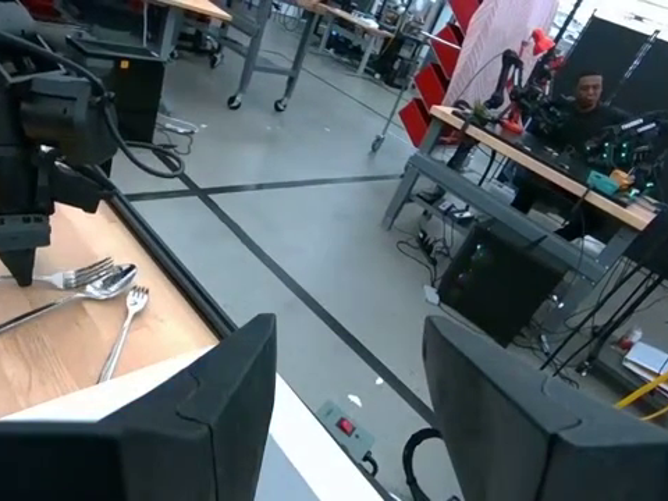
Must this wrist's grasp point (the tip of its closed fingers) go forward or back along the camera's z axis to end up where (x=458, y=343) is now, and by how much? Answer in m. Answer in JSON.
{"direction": "back", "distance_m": 0.020}

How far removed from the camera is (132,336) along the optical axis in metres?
0.483

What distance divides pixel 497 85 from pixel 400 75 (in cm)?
412.1

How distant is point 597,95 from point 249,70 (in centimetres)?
265.1

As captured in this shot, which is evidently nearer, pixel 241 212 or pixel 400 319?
pixel 400 319

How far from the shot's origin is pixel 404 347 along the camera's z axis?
2108mm

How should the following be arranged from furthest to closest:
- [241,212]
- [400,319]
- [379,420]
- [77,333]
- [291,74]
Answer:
1. [291,74]
2. [241,212]
3. [400,319]
4. [379,420]
5. [77,333]

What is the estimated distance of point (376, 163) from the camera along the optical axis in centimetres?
415.0

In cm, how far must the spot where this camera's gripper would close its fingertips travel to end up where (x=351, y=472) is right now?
35.7

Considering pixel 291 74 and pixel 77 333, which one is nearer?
pixel 77 333

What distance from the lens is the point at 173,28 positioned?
307.7 cm

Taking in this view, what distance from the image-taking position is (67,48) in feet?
7.489

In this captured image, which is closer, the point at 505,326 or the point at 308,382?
the point at 308,382

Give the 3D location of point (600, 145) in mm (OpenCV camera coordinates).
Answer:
(1443, -570, 2515)

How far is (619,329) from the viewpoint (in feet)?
8.886

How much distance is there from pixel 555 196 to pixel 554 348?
96.7 cm

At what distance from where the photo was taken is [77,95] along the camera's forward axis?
15.13 inches

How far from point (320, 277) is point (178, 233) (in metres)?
0.741

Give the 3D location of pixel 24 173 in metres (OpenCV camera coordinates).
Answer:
(-0.300, -0.075, 0.417)

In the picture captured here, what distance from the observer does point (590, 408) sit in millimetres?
66

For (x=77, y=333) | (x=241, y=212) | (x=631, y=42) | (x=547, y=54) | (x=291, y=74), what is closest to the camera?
(x=77, y=333)

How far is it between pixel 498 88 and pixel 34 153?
2852 millimetres

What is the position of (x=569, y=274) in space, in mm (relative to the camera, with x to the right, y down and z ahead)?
(1184, 124, 2327)

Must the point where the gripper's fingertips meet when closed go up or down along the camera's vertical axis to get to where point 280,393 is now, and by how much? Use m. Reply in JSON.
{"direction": "down", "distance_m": 0.124}

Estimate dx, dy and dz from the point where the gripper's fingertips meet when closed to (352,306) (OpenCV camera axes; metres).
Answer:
(0.084, 0.257, 2.106)

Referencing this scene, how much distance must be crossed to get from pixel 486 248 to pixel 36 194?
2190mm

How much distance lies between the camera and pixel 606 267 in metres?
2.270
